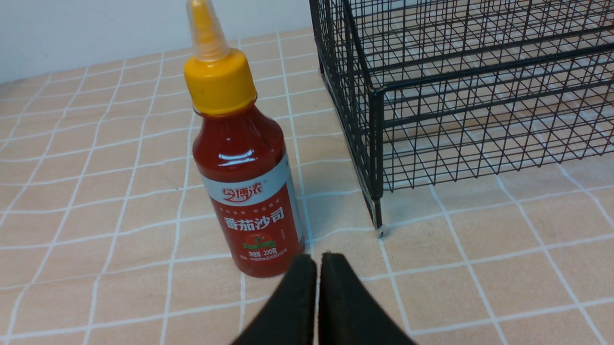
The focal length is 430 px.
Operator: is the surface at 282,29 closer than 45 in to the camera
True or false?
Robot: true
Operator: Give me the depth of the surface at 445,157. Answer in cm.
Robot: 34.5 cm
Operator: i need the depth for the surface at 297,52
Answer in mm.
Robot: 510 mm
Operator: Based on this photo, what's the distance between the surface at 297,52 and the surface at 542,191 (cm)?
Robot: 31.3 cm
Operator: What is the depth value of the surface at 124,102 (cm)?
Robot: 47.1 cm
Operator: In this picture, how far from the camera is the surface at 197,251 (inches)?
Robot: 12.0 in
